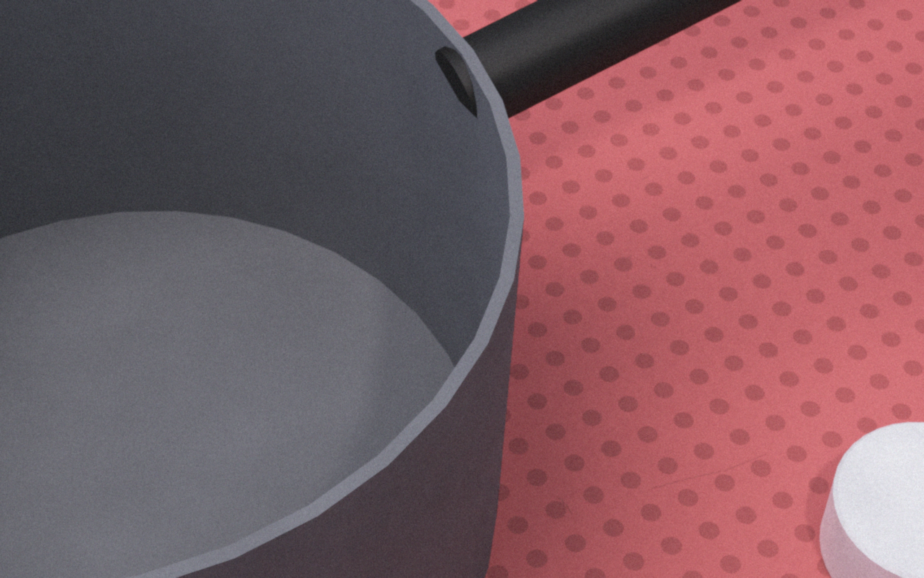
Prompt: How far is pixel 515,118 from me, looking through this camera?
Response: 57.9 cm

Prompt: Please tell me the depth of pixel 465,170 as seen from the camera.
Response: 45.3 cm

Prompt: How far does pixel 110,149 lie from the point of view of this shot?
Response: 52.9 cm

